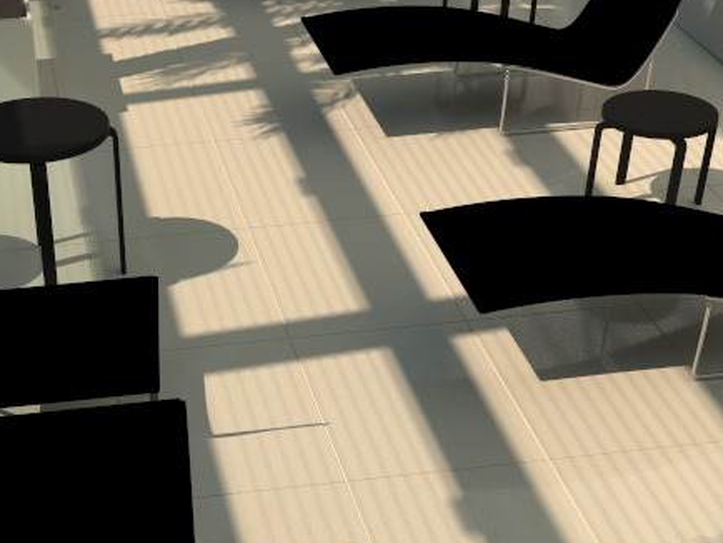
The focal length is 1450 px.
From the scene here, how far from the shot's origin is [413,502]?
5600 millimetres

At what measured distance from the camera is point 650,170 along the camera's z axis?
8369mm

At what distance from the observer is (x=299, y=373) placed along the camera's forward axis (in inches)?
252

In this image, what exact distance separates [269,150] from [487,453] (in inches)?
123

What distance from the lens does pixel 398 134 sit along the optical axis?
345 inches

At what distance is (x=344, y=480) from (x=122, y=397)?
1.11 meters

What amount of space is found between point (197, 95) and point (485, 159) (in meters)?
1.90

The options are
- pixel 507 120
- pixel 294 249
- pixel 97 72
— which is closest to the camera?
pixel 294 249

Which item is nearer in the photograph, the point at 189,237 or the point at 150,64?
the point at 189,237

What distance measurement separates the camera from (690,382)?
645 cm

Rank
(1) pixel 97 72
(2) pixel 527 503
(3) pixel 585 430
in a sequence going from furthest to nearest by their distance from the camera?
(1) pixel 97 72, (3) pixel 585 430, (2) pixel 527 503

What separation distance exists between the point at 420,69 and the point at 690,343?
3497 millimetres

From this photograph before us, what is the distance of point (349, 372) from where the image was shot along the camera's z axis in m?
6.43

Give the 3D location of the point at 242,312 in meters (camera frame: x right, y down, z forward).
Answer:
(-0.55, 0.18, 6.88)

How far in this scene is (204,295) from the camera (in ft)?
23.0

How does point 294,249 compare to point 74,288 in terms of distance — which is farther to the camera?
point 294,249

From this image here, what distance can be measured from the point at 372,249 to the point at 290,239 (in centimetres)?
42

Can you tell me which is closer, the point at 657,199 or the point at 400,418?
the point at 400,418

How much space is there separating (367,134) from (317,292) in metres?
1.90

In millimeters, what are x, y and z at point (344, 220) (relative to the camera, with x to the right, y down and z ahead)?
(-96, -252, 7753)

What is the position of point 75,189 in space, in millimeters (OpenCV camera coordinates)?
(-1546, -452, 8028)

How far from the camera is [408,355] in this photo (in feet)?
21.6

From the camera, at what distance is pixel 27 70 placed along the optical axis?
855 centimetres
